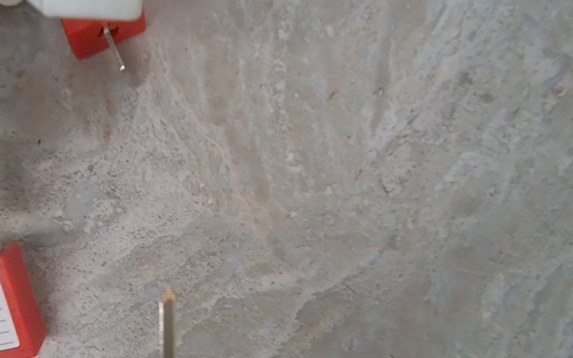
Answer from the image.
Can you see whether point (114, 158) or point (519, 127) is farther from the camera?
[A] point (114, 158)
[B] point (519, 127)
B
Point (158, 27) vs point (127, 274): how much deeper into the scene is the first?
[A] 0.063 metres
[B] 0.036 metres
[C] 0.021 metres
B
Is the separation between point (361, 156) and the camera under 0.1 metres?
[A] No
[B] Yes
A
Depth to point (169, 139), please.
[A] 0.198 metres
[B] 0.042 metres
[C] 0.092 metres
[D] 0.020 metres
A
If I'm looking through this camera, how far away is point (159, 44)?
[A] 0.209 metres
[B] 0.116 metres
A
What distance separates point (169, 139) from point (114, 158)?
[A] 0.014 metres
[B] 0.006 metres
[C] 0.003 metres
[D] 0.029 metres
D
How much is the distance from point (519, 127) to point (361, 156)?
[A] 0.077 metres
[B] 0.042 metres
A
